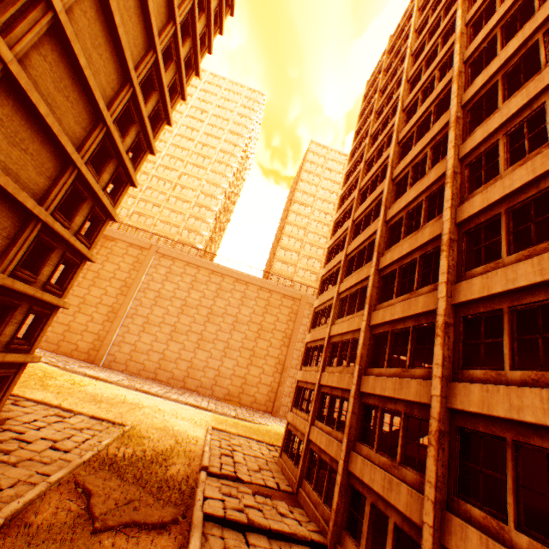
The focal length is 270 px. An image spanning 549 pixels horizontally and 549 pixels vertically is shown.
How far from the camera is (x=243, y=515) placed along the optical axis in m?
10.6

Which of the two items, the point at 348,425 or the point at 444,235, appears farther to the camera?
the point at 348,425

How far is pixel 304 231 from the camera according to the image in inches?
2357

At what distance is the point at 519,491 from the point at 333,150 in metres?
72.9

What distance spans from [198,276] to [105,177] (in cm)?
2749

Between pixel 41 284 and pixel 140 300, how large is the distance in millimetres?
27478

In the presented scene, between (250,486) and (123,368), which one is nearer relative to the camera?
(250,486)

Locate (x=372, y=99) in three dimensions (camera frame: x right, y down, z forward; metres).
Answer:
(10.28, -18.35, 28.72)

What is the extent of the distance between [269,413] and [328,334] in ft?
85.7

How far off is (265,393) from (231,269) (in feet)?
63.2

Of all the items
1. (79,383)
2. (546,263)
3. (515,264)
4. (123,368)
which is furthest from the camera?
(123,368)

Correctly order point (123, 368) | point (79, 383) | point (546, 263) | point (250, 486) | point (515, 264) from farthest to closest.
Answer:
1. point (123, 368)
2. point (79, 383)
3. point (250, 486)
4. point (515, 264)
5. point (546, 263)

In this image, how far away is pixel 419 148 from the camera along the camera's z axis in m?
14.1

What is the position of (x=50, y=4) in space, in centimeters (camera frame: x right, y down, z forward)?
(-775, -932, 948)

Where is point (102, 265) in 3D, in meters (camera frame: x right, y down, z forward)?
(-25.38, -1.33, 40.50)

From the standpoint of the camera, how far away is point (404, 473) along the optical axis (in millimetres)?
8328

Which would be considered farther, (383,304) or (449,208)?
(383,304)

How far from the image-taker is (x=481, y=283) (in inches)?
304

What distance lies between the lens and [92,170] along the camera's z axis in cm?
1456

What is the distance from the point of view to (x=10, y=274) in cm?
1188

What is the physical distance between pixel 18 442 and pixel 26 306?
6.16 m

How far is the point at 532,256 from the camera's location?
671 centimetres

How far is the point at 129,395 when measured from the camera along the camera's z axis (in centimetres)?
2472
